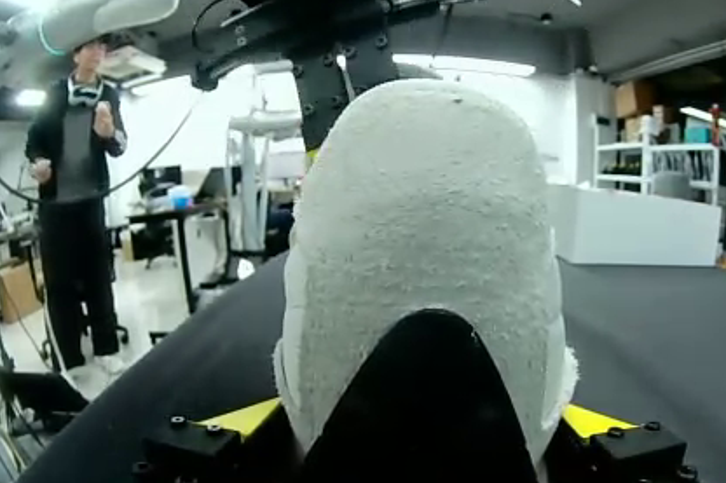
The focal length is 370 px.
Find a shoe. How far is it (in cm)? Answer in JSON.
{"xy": [424, 211], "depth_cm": 6.9}
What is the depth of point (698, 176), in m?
2.69
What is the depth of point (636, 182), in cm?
377.3
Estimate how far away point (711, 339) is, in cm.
21.5
